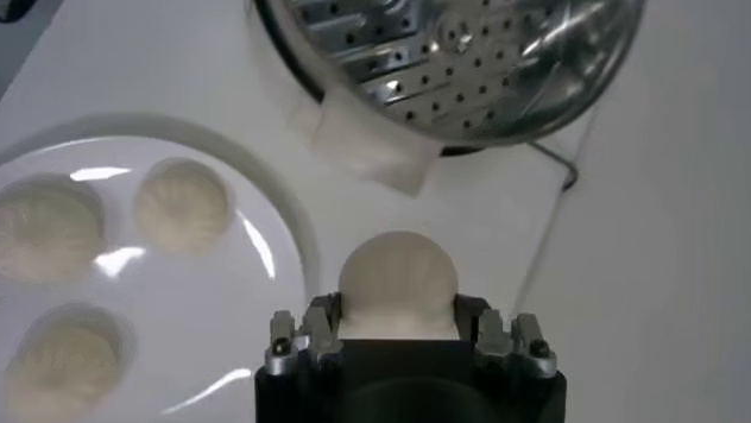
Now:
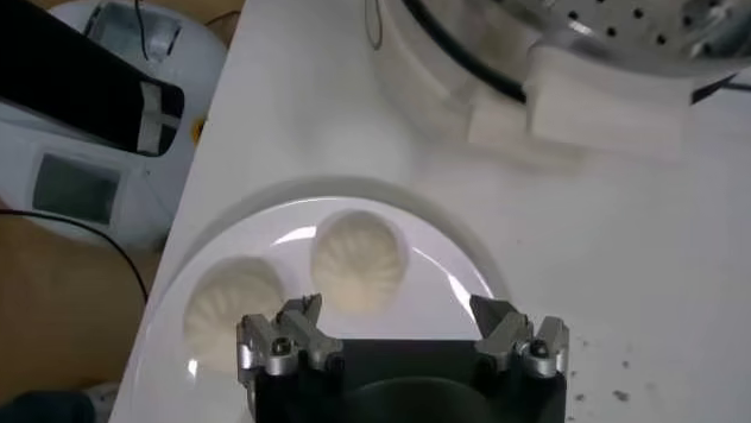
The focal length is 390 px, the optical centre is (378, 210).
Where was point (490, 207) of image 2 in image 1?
[317, 187]
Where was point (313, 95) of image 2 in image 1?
[177, 39]
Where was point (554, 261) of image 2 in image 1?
[357, 243]
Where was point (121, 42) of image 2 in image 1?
out of view
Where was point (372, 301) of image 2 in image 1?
[188, 242]
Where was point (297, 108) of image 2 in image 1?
[158, 47]
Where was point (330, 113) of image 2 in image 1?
[192, 62]
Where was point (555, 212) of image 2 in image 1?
[370, 204]
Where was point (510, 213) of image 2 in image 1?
[333, 196]
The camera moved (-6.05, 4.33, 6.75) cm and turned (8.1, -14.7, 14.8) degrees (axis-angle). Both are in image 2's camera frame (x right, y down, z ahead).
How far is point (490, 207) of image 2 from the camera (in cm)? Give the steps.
Match in image 1: (317, 187)
Lens distortion: small
With the camera's turn undone = (317, 187) rotated by (-8.1, 14.7, -14.8) degrees = (420, 245)
Disparity in x = 420 − 490 = -70 px
Pixels from centre = 420 − 378 = 42 px
Depth = (focal length × move right − pixels from centre × move ahead) ÷ disparity = (390 × (-6.05) − 42 × 6.75) ÷ (-70) = (-2359.5 − 283.5) ÷ (-70) = -2643 ÷ (-70) = 37.8 cm
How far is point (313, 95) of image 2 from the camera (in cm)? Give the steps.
Match in image 1: (177, 39)
Lens distortion: small
With the camera's turn undone = (177, 39) rotated by (-8.1, 14.7, -14.8) degrees = (271, 151)
Disparity in y = 151 − 95 = 56 px
Pixels from centre = 151 − 210 = -59 px
Depth = (focal length × move down − pixels from centre × move ahead) ÷ disparity = (390 × 4.33 − (-59) × 6.75) ÷ 56 = (1688.7 − (-398.25)) ÷ 56 = 2086.95 ÷ 56 = 37.3 cm
